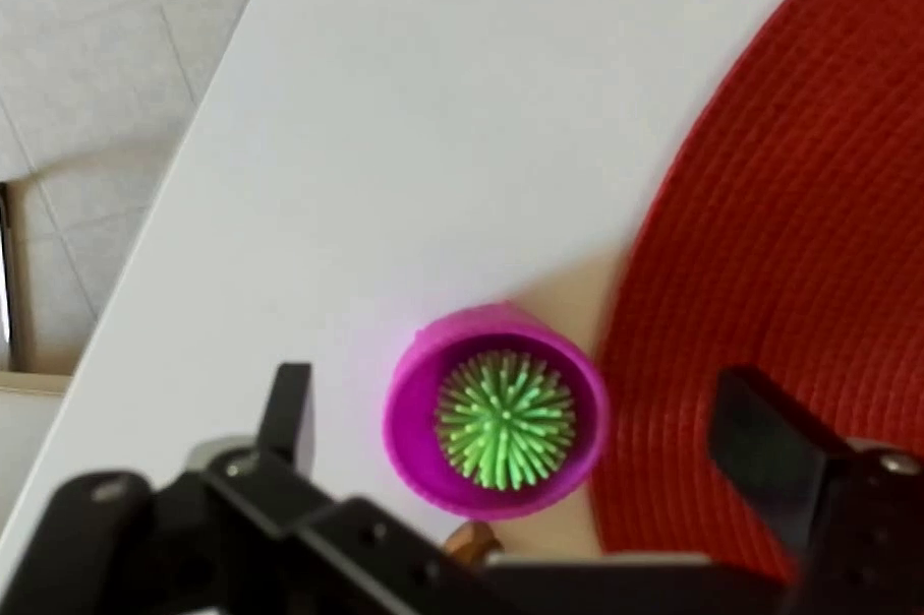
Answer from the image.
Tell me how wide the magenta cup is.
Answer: Something like 2.3 inches.
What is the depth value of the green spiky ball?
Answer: It's roughly 7.6 inches from the lens.
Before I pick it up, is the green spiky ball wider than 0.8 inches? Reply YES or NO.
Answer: YES
